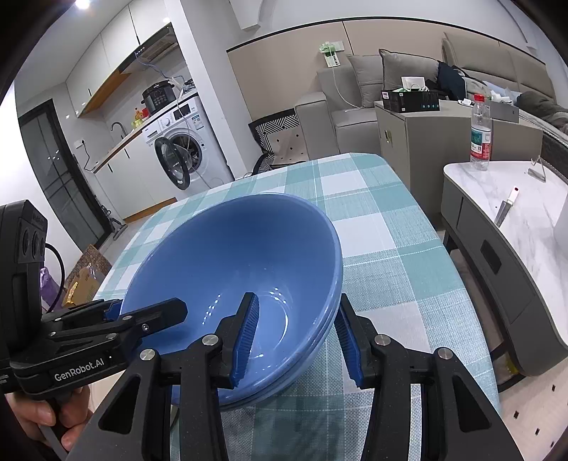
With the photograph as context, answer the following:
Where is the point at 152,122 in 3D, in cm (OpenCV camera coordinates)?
(-113.2, -98.9, 125.9)

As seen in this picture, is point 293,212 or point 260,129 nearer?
point 293,212

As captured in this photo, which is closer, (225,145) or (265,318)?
(265,318)

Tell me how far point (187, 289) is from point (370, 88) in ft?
5.51

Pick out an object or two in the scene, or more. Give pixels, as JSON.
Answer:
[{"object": "water bottle", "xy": [481, 133]}, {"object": "white marble side table", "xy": [497, 199]}]

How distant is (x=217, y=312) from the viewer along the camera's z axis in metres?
0.18

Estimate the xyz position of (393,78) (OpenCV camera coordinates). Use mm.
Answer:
(620, -1043, 951)

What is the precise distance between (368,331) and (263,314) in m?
0.11

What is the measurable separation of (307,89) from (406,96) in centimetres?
136.8

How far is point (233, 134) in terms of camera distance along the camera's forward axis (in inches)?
55.92

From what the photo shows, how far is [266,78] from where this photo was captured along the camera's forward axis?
147.0 centimetres

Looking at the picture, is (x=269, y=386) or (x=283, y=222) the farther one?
(x=283, y=222)

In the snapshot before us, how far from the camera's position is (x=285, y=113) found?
1682mm

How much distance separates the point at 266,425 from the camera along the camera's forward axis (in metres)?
0.13

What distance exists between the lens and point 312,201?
1.159ft

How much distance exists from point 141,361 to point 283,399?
0.13 metres

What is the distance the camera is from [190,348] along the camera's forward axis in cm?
7.1

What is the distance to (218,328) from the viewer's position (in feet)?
0.28
